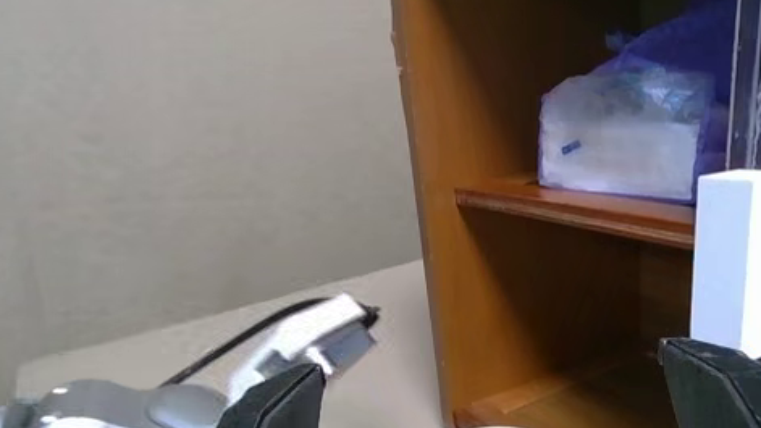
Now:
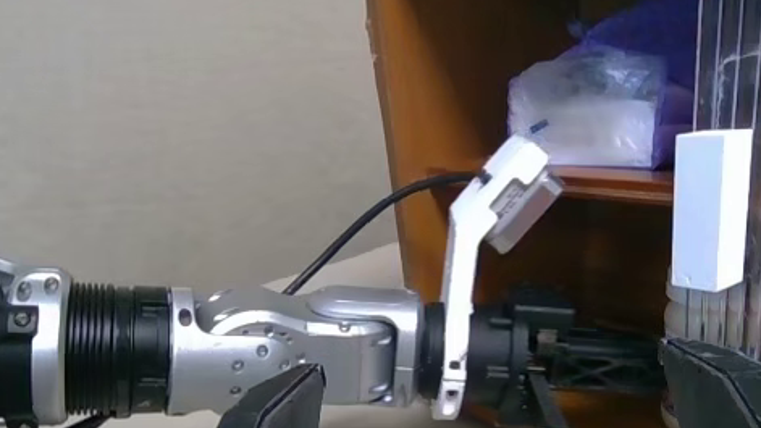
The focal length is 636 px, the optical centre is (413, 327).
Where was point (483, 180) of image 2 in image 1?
moved
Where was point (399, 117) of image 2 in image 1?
[425, 133]
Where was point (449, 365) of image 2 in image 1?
moved
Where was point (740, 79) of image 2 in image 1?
out of view
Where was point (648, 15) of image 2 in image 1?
[699, 24]
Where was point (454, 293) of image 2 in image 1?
moved
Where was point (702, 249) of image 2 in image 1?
[722, 312]
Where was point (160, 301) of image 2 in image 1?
moved
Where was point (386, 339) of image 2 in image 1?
moved
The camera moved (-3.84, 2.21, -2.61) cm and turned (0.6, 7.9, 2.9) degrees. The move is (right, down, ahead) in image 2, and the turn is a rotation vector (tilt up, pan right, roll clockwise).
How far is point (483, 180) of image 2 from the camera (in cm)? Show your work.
Match in image 1: it moved, so can't triangulate
Estimated depth: about 26.6 cm
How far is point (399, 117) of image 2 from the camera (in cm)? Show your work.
Match in image 1: (425, 133)
Lens distortion: small
Corrected for the turn = (425, 133) rotated by (-0.6, -7.9, -2.9) degrees = (327, 141)
Disparity in x = 327 - 399 = -72 px
Pixels from centre = 327 - 413 = -86 px
Depth = (focal length * move right - pixels from centre * move ahead) / disparity = (636 * (-3.84) - (-86) * (-2.61)) / (-72) = (-2442.24 - 224.46) / (-72) = -2666.7 / (-72) = 37.0 cm
